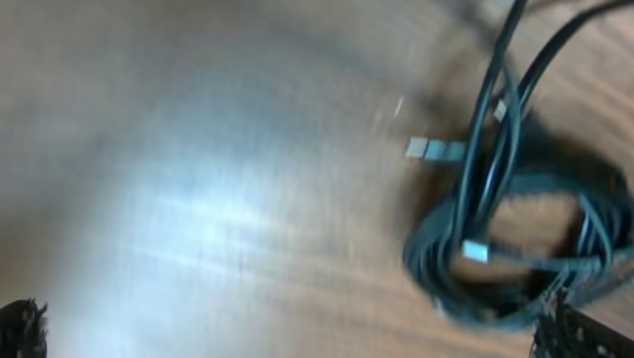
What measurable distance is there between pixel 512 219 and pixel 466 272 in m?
0.04

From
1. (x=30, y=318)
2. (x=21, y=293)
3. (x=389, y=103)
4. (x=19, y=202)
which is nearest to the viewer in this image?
(x=30, y=318)

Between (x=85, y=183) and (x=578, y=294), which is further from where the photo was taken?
(x=578, y=294)

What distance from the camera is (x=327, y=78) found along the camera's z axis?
0.21m

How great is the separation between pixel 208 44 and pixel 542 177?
0.16 metres

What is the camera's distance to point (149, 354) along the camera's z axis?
300 mm

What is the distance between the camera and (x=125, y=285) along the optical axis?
27.3cm

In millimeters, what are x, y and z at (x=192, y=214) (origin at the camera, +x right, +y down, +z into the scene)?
(-61, 18, 249)

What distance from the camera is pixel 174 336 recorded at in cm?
29.2

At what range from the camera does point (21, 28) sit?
0.20 m

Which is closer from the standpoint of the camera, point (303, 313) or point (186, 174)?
point (186, 174)

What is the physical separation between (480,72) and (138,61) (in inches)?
5.66

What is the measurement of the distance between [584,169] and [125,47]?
0.692 feet

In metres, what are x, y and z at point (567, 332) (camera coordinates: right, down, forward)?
(0.042, 0.025, 0.088)

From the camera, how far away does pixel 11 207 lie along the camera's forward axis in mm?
246

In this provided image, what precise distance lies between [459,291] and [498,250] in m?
0.03

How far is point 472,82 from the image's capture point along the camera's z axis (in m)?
0.21

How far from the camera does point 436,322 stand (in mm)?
288

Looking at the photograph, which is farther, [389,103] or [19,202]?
[19,202]

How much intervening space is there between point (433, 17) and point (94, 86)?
0.15 m

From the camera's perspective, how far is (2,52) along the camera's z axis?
0.674 feet

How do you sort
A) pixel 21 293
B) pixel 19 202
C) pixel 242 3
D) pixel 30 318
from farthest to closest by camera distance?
pixel 21 293, pixel 19 202, pixel 242 3, pixel 30 318

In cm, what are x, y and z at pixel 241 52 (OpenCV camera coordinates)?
(-3.2, -5.3, 20.7)
